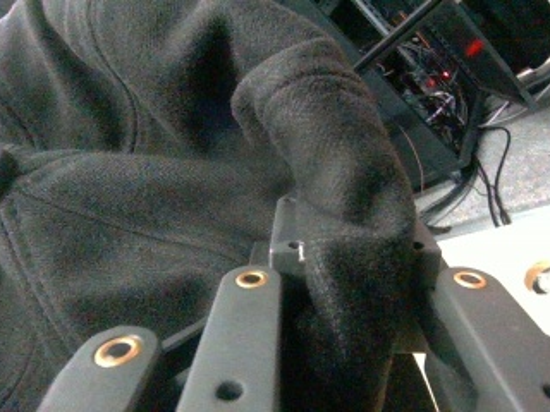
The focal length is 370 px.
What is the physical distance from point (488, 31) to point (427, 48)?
1.028 feet

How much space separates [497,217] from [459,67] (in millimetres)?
882

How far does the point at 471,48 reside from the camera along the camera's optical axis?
1562mm

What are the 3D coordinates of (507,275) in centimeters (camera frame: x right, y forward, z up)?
(26.8, 41.0, -8.0)

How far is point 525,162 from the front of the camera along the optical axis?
1418 millimetres

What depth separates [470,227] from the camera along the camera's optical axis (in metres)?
1.429

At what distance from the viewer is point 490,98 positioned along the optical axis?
1.936 metres

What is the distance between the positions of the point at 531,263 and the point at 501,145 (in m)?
1.472

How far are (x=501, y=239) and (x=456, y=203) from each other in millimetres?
1253

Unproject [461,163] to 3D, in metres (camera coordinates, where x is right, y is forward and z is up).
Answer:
(0.842, 1.625, 0.190)

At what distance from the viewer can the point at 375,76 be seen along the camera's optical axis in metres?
1.560

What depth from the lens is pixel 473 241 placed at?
490 millimetres

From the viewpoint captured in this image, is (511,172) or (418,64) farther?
(418,64)

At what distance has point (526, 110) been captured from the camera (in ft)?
5.366

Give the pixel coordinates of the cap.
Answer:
(110, 172)

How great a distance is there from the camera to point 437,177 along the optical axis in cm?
171.8
